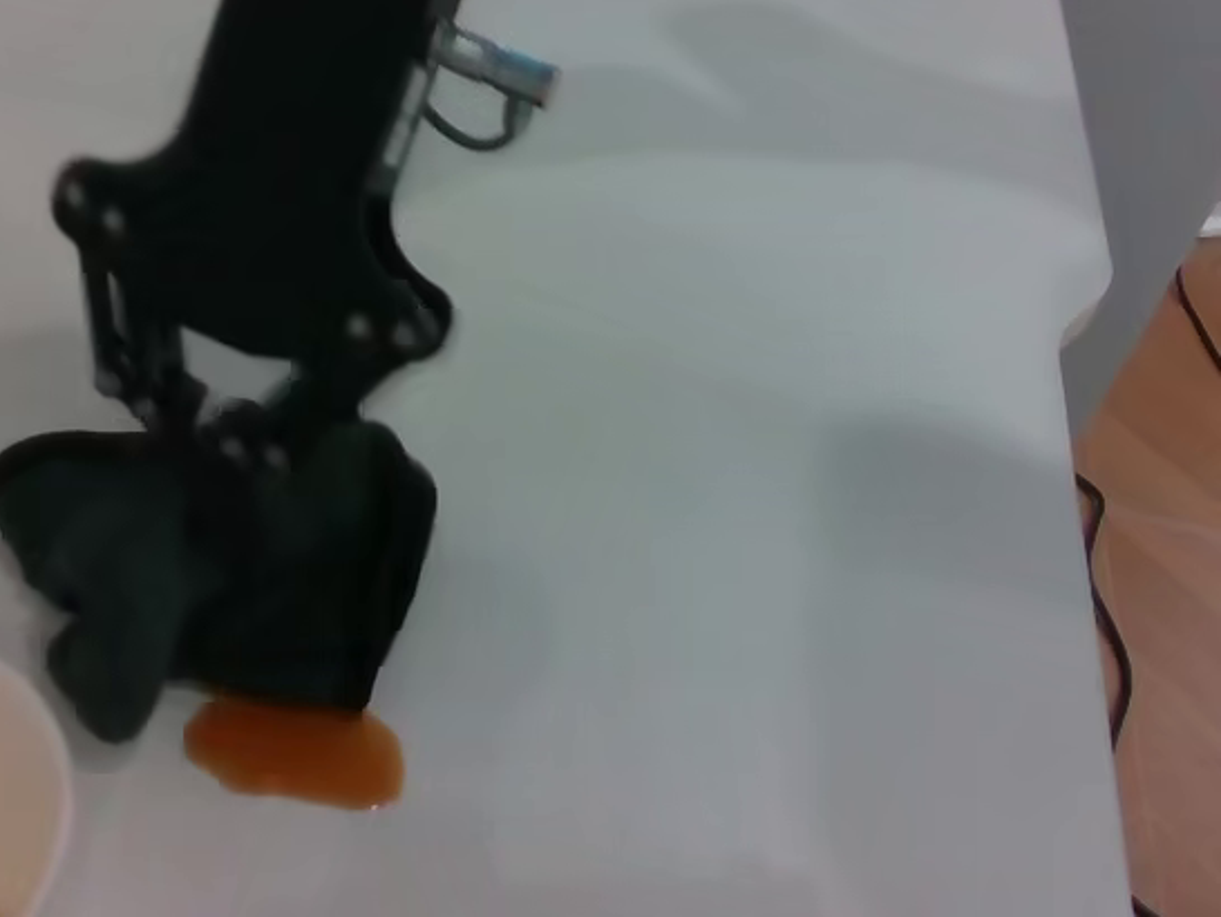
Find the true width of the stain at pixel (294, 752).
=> 0.021m
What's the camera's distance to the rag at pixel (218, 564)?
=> 0.304m
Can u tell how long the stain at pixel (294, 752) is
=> 0.049m
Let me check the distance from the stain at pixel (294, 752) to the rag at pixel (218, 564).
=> 0.047m
